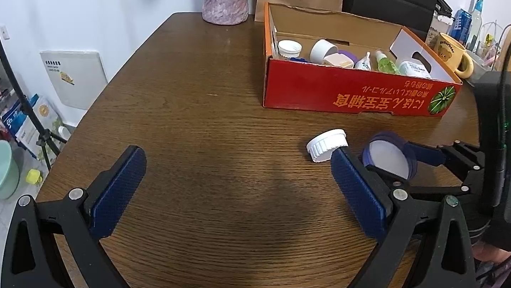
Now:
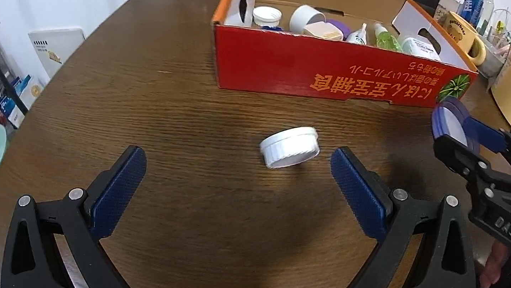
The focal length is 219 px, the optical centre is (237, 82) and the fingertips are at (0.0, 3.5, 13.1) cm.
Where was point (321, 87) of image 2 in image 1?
[341, 104]
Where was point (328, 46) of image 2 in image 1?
[344, 73]
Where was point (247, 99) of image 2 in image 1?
[286, 115]
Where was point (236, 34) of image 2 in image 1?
[281, 65]
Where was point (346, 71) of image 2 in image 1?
[359, 91]
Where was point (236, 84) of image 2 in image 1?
[278, 104]
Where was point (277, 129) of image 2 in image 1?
[313, 135]
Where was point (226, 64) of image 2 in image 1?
[272, 89]
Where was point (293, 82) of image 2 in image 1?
[319, 101]
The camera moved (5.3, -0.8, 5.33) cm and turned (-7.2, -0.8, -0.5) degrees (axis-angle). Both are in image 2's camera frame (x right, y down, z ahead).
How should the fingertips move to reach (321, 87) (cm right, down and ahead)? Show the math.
In image 1: (341, 104)
Lens distortion: too large to triangulate
Depth ≈ 19.3 cm
Right of the camera ≈ 7.8 cm
Down from the camera ≈ 0.5 cm
Offset = (right, down, depth) - fingertips = (7.8, 0.5, 19.3) - (0.0, 3.5, 13.1) = (7.8, -3.0, 6.2) cm
If I closed now, would that point be between the fingertips? no
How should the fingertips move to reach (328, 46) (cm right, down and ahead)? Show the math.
In image 1: (344, 73)
Lens distortion: too large to triangulate
Depth ≈ 15.9 cm
Right of the camera ≈ 7.1 cm
Down from the camera ≈ -2.8 cm
Offset = (right, down, depth) - fingertips = (7.1, -2.8, 15.9) - (0.0, 3.5, 13.1) = (7.1, -6.3, 2.8) cm
If I closed now, would that point be between the fingertips? no
